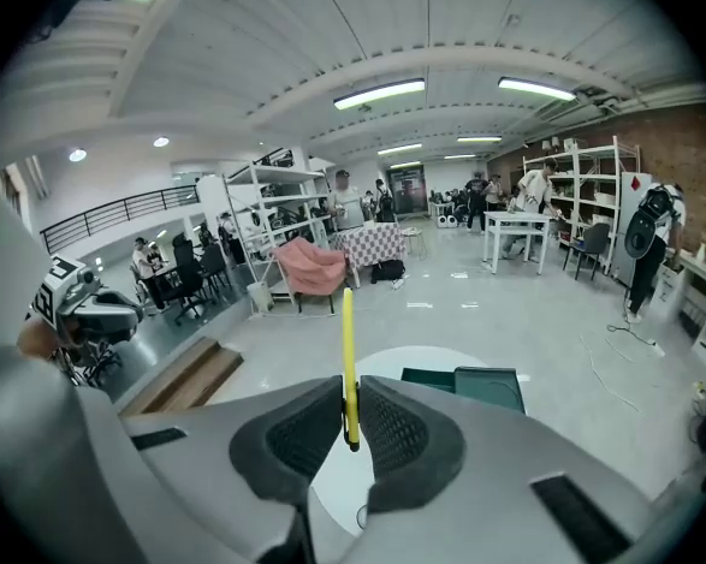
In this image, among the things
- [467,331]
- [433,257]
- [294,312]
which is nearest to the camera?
[467,331]

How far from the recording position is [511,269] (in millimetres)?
2430

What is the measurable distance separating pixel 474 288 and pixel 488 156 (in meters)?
6.814

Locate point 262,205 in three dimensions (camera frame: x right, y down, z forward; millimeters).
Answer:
(-1207, -1040, 2195)

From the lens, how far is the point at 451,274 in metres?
2.675

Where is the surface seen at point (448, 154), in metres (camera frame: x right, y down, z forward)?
(3.514, -4.758, 5.530)

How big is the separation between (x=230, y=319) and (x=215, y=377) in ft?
3.495

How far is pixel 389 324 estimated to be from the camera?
74.99 inches

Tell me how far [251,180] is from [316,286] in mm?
2044

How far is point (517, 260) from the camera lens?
2.681 m

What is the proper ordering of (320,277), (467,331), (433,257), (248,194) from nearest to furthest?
(467,331) < (320,277) < (433,257) < (248,194)

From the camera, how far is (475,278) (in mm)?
2433

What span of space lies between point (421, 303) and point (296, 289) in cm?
160.2

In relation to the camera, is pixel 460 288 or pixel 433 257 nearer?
pixel 460 288

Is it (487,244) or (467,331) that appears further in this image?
(487,244)

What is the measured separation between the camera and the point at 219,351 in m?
1.692

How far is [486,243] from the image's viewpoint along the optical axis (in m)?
2.693

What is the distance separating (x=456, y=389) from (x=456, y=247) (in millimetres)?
4291

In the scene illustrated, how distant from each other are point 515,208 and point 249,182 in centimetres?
432.8

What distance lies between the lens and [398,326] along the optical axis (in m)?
1.836

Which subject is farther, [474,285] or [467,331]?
[474,285]

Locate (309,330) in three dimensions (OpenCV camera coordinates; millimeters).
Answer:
(-509, 565, 2056)

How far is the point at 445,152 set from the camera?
18.099ft
